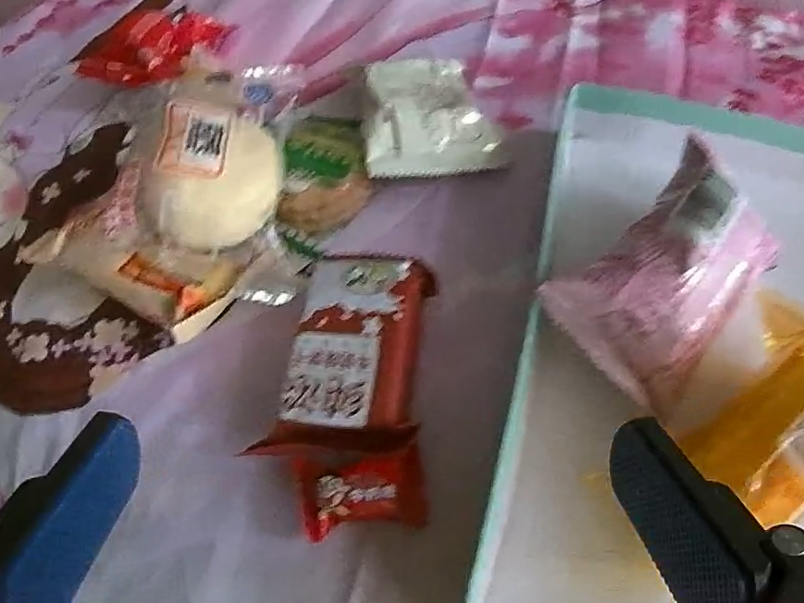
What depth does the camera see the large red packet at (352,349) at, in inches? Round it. Approx. 7 inches.
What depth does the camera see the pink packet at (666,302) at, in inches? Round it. Approx. 6 inches.
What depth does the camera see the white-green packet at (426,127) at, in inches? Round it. Approx. 10 inches.
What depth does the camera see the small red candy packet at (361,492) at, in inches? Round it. Approx. 7 inches.
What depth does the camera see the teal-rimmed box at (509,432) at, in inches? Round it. Approx. 6 inches.
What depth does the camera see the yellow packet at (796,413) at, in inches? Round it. Approx. 5 inches.
